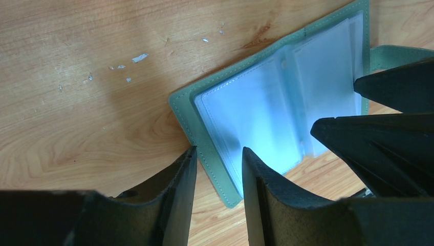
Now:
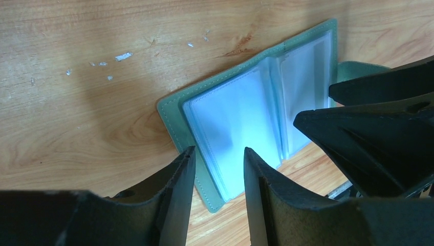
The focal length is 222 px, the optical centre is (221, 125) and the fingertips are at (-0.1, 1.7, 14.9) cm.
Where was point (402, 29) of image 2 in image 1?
out of view
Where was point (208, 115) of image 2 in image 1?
[221, 109]
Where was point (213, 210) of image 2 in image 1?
[230, 205]
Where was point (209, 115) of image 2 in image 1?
[222, 110]
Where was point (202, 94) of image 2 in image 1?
[215, 86]
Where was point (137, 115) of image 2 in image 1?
[157, 114]
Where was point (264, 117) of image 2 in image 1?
[280, 113]
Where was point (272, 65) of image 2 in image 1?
[289, 53]
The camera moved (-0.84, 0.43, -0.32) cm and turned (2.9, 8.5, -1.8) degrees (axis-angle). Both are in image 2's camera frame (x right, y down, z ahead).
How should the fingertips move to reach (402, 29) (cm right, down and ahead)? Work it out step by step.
Same point in image 1: out of view, so can't triangulate
Depth ≈ 23.9 cm
Right of the camera ≈ 19.8 cm
Down from the camera ≈ -10.5 cm
From the fingertips = (right, down, depth) - fingertips = (19.8, -10.5, 23.9) - (-0.1, 1.7, 14.9) = (19.9, -12.2, 9.0) cm
Between the fingers? no
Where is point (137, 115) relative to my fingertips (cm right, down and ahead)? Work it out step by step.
Same point in image 1: (157, 114)
Lens distortion: small
Corrected for the turn = (157, 114) rotated by (-2.9, -8.5, 1.8) degrees = (120, 122)
Disparity in x = 120 - 137 = -17 px
Pixels from centre = 120 - 221 = -101 px
Depth = (focal length × move right - pixels from centre × move ahead) / disparity = (222 × (-0.84) - (-101) × (-0.32)) / (-17) = (-186.48 - 32.32) / (-17) = -218.8 / (-17) = 12.9 cm
Right of the camera = (x - centre x) × depth / focal length = (137 - 221) × 12.9 / 222 = -4.9 cm
Down from the camera = (y - centre y) × depth / focal length = (115 - 125) × 12.9 / 222 = -0.6 cm
From the fingertips = (right, down, depth) - fingertips = (-4.9, -0.6, 12.9) - (-0.1, 1.7, 14.9) = (-4.8, -2.3, -2.0) cm
Between the fingers? no
